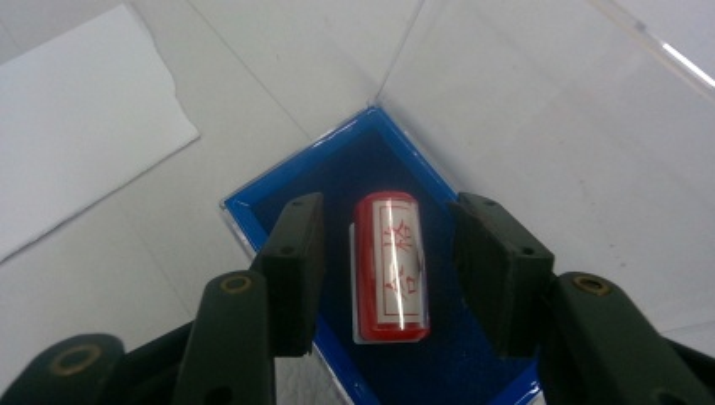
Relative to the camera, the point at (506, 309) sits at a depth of 7 centimeters.
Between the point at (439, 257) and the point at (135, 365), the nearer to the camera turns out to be the point at (135, 365).
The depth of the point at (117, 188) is 18 centimeters.
